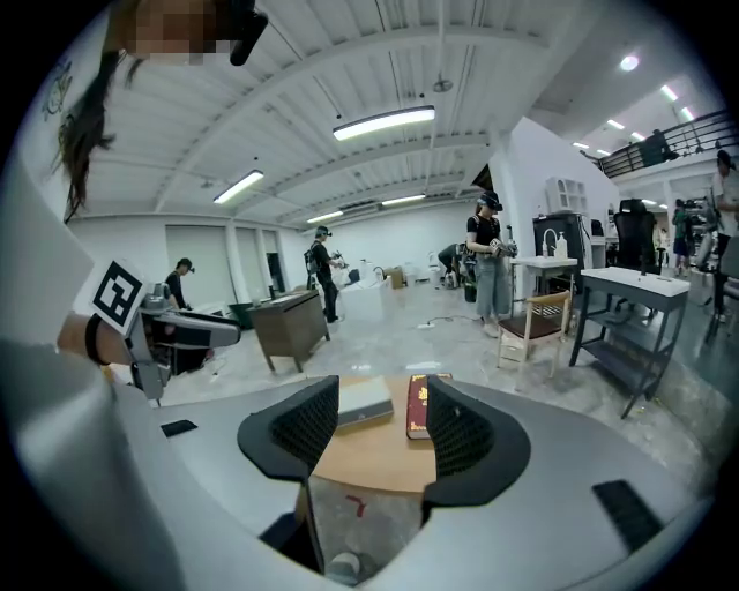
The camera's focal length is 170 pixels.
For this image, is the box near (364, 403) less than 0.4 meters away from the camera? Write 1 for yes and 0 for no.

0

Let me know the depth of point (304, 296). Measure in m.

1.926 meters

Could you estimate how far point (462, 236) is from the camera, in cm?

490.9 centimeters

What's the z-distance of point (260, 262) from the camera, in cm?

431.0 centimeters

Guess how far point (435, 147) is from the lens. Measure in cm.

220.0 centimeters

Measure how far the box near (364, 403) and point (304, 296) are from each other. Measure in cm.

163.9 centimeters

